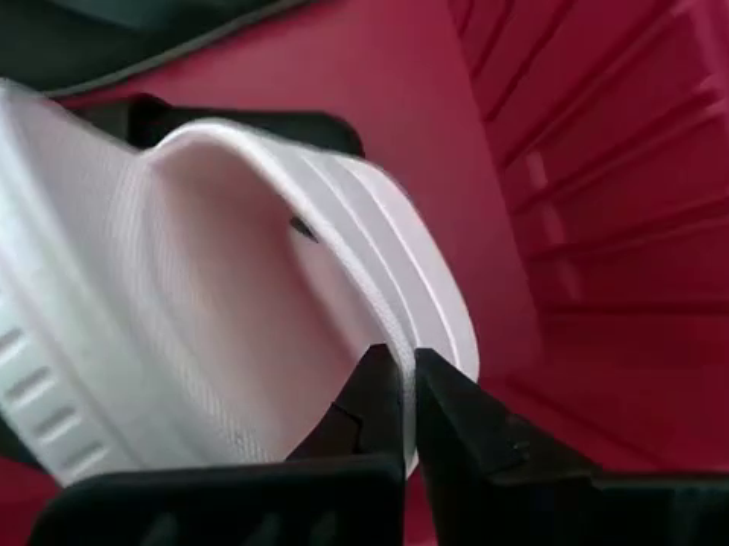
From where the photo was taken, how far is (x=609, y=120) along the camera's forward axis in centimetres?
21.4

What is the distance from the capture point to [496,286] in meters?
0.330

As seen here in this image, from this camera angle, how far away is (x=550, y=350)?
0.315 metres

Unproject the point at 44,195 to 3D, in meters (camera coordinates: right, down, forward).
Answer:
(-0.060, -0.015, 0.092)

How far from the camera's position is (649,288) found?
0.707ft

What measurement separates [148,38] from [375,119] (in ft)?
0.543

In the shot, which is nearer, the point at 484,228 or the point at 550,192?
the point at 550,192

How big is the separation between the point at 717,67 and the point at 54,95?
0.375 metres

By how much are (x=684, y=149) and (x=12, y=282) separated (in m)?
0.203

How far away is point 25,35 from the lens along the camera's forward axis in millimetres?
339

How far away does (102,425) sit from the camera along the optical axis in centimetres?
9.1

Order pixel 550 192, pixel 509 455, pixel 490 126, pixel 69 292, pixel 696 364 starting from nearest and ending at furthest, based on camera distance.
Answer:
pixel 509 455
pixel 69 292
pixel 696 364
pixel 550 192
pixel 490 126

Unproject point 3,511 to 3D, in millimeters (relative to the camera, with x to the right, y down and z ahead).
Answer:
(-220, 146, 295)

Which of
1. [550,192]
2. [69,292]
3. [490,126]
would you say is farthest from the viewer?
[490,126]

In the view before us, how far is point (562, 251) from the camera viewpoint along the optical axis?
0.285m

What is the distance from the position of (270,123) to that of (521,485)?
0.309 m

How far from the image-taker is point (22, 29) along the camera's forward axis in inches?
13.36

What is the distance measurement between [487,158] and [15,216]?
29.8cm

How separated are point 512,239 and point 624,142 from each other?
131 millimetres

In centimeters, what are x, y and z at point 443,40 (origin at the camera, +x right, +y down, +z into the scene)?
(5.5, -16.3, 34.4)

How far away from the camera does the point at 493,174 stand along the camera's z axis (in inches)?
13.26

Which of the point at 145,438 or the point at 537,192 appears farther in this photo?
the point at 537,192

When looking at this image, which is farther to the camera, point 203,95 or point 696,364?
point 203,95
